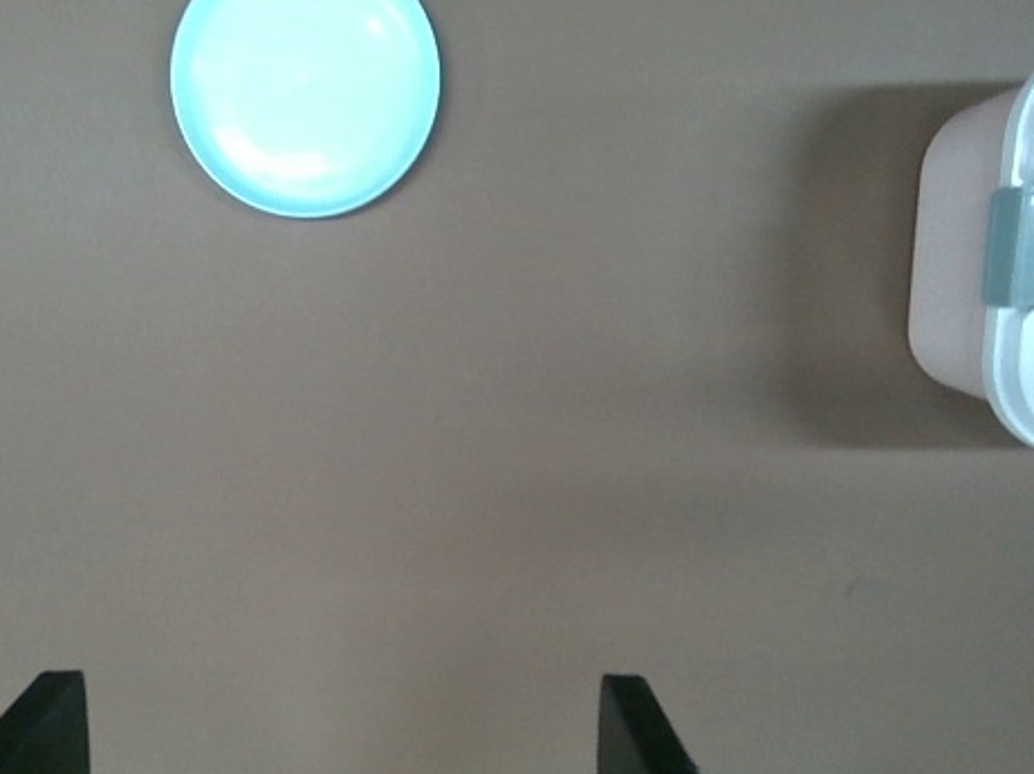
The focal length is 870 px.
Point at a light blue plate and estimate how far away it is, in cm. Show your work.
Position in the image: (303, 54)
Endpoints: (171, 76), (438, 76)
Size in pixels = 438 - 171 = 267 px
Physical size ≈ 18.5 cm
Depth = focal length * physical size / size in pixels = 870 * 18.5 / 267 = 60.3 cm
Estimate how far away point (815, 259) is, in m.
0.622
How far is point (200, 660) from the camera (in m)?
0.687
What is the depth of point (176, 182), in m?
0.628
